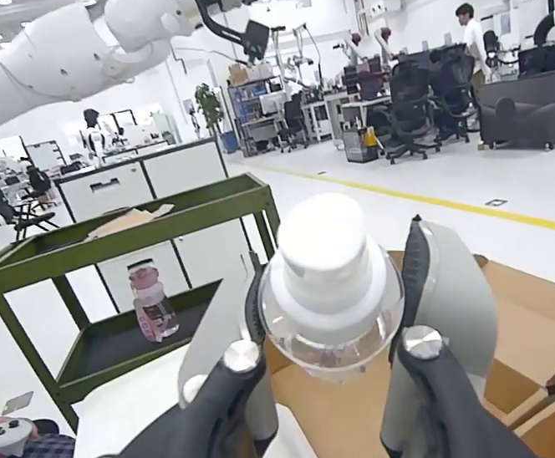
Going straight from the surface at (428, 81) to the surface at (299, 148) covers two hundred seventy-two centimetres.
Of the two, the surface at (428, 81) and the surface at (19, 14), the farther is the surface at (19, 14).
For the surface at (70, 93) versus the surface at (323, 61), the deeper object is the surface at (323, 61).
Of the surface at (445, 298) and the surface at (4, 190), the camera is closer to the surface at (445, 298).
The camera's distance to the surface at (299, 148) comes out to six hundred fifty-seven centimetres.
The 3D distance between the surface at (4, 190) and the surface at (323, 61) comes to four hundred eighty-five centimetres.
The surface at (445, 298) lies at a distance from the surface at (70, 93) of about sixty-five centimetres.
